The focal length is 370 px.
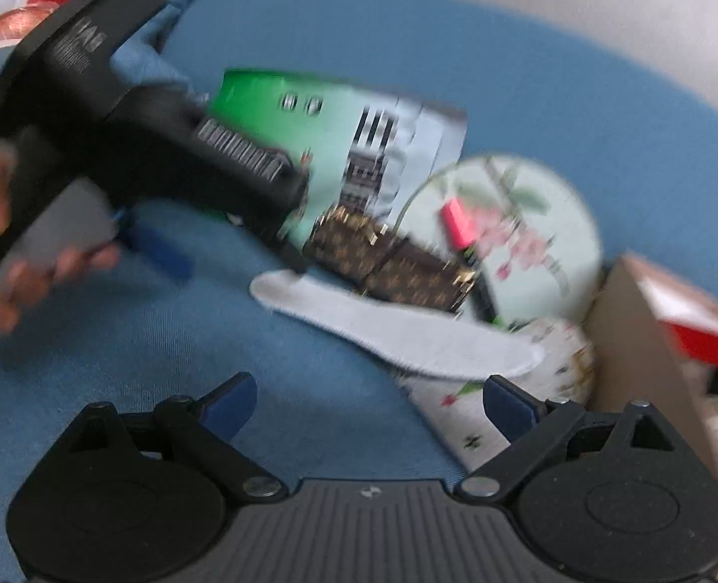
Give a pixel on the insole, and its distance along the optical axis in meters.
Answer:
(396, 324), 0.250 meters

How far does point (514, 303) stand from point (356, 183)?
0.613ft

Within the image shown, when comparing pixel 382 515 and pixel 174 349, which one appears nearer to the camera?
pixel 382 515

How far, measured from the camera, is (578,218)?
273 millimetres

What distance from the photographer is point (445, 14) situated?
304 mm

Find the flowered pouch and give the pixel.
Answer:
[448, 413]

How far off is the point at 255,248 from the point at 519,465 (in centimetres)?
34.4

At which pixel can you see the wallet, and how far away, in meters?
(391, 264), 0.322 meters

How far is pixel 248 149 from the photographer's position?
135 mm

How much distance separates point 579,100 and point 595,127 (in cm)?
3.0

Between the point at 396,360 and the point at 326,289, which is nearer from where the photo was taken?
the point at 396,360

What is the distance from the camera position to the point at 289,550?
42mm

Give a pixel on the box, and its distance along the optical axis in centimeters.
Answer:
(641, 354), 14.8 centimeters

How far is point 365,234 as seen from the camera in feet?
1.12

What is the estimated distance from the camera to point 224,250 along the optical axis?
1.135 feet

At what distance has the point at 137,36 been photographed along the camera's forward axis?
41.6 centimetres

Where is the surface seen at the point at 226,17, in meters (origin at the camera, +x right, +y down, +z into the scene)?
(-0.199, -0.401, 0.411)

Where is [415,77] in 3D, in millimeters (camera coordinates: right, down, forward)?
(53, -212, 321)

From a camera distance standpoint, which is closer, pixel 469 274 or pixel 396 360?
pixel 396 360

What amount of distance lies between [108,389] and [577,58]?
46.0cm

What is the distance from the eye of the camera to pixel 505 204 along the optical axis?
30.1 cm
